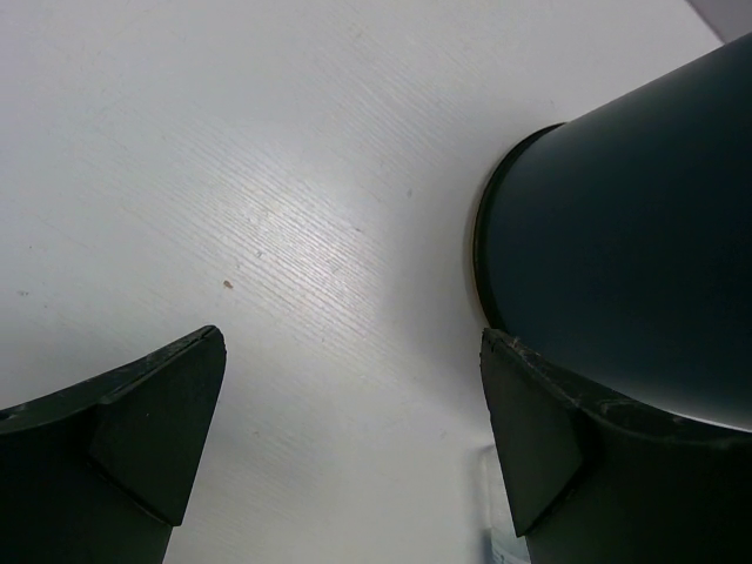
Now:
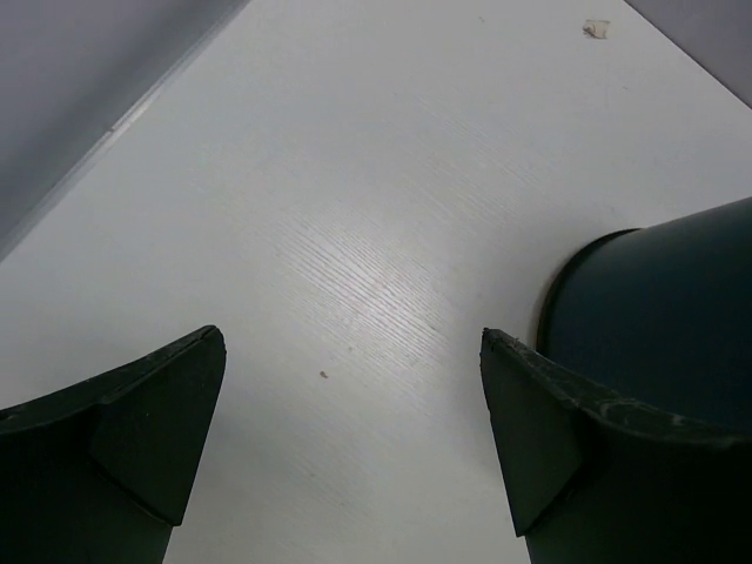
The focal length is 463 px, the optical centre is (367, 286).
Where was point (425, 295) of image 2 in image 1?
[348, 191]
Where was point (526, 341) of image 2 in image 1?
[462, 244]
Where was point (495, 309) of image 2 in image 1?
[428, 206]
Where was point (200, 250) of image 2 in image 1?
[56, 130]
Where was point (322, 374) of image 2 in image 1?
[226, 283]
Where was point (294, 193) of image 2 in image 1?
[181, 62]
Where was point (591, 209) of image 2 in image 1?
[530, 100]
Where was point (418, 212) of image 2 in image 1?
[337, 92]
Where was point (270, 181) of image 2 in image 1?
[149, 45]
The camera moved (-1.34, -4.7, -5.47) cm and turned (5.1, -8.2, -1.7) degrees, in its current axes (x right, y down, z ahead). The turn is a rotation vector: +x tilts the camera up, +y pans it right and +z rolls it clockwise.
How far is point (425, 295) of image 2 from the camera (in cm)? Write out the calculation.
Match in image 1: (348, 191)
Lens distortion: small
Without the rotation = (348, 191) rotated by (-5.1, 8.2, 1.7) degrees = (416, 233)
Shift in y = 233 - 295 = -62 px
Pixels from centre = 233 - 286 = -53 px
Depth = (focal length · move down - pixels from centre · move ahead) / shift = (463 · (-4.7) - (-53) · (-5.47)) / (-62) = (-2176.1 - 289.91) / (-62) = -2466.01 / (-62) = 39.8 cm
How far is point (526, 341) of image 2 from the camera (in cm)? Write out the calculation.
Match in image 1: (462, 244)
Lens distortion: small
Without the rotation = (462, 244) rotated by (-5.1, 8.2, 1.7) degrees = (534, 288)
Shift in y = 288 - 341 = -53 px
Pixels from centre = 288 - 286 = 2 px
Depth = (focal length · move down - pixels from centre · move ahead) / shift = (463 · (-4.7) - 2 · (-5.47)) / (-53) = (-2176.1 - (-10.94)) / (-53) = -2165.16 / (-53) = 40.9 cm
